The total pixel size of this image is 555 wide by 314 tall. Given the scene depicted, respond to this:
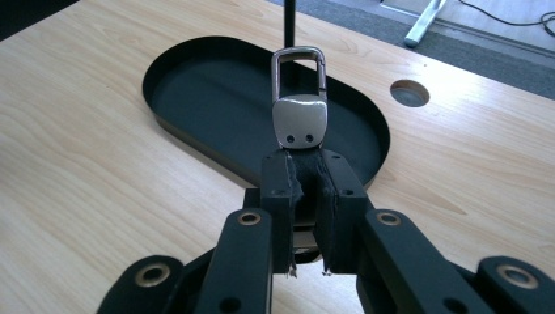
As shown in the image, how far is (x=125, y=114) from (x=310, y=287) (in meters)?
0.286

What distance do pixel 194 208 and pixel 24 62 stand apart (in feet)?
1.145

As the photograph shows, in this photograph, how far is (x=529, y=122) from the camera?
338 millimetres

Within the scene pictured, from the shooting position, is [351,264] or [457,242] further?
[457,242]

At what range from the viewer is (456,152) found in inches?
12.37

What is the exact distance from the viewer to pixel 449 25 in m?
1.536

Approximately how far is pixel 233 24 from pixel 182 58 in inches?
4.61

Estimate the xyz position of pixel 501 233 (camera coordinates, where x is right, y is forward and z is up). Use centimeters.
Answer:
(21.1, 26.5, -7.2)

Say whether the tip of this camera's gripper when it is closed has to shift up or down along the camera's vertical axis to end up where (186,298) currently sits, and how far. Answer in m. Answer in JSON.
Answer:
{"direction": "down", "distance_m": 0.023}

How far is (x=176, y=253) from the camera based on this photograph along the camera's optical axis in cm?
25.5

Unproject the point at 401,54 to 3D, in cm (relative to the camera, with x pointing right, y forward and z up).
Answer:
(17.8, 40.6, 14.7)

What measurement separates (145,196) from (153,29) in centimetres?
28.8

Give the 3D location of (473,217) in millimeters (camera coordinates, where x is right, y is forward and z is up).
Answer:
(190, 273, -59)

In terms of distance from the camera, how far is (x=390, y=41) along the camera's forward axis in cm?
149.0

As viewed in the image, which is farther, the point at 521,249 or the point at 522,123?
the point at 522,123

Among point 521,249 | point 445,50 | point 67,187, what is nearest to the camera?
point 521,249

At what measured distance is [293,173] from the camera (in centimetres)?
9.8

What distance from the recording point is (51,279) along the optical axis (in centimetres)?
24.3

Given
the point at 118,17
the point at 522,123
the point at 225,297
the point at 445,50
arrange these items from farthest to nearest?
the point at 445,50 → the point at 118,17 → the point at 522,123 → the point at 225,297

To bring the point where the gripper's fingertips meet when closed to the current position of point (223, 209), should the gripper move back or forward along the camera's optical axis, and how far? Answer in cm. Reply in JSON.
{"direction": "forward", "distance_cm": 16.5}

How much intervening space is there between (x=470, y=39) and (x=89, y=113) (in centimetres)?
176.6

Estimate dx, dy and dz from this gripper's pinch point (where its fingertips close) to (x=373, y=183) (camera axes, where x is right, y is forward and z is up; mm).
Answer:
(91, 180, -21)

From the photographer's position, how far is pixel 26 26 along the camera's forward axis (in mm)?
454

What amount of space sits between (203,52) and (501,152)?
384 millimetres

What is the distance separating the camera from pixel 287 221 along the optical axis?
78 millimetres

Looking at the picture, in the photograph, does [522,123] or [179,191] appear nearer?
[179,191]

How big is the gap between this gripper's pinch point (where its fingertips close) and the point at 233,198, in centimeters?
18.3
